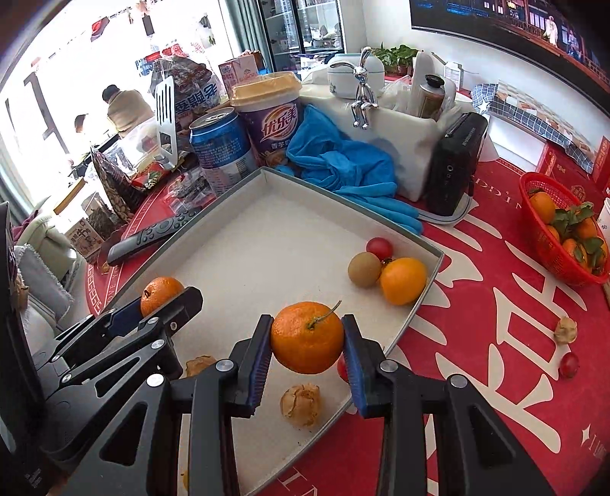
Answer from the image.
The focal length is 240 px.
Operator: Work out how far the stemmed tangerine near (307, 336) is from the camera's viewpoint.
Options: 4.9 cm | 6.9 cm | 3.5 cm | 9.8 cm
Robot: 9.8 cm
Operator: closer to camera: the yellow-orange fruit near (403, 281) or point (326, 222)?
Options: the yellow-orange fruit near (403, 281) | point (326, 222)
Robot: the yellow-orange fruit near (403, 281)
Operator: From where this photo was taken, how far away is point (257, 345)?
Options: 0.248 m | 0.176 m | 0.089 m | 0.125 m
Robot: 0.089 m
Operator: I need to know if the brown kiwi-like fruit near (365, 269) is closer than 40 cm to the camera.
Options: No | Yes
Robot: Yes
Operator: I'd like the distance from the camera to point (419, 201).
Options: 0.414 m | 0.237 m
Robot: 0.237 m
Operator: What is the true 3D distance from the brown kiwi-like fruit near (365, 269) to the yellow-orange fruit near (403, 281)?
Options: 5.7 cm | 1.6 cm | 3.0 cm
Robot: 3.0 cm
